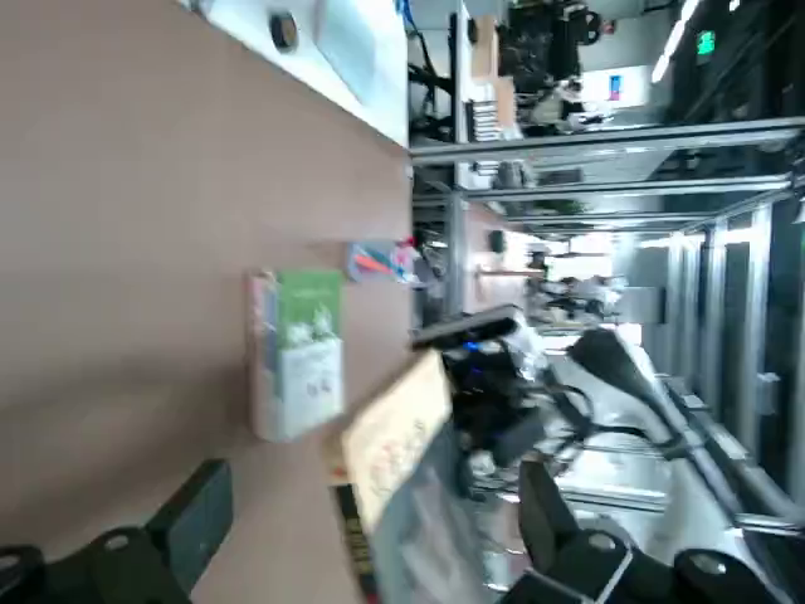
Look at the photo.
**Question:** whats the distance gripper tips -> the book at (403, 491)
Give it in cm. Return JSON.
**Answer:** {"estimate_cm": 15.7}

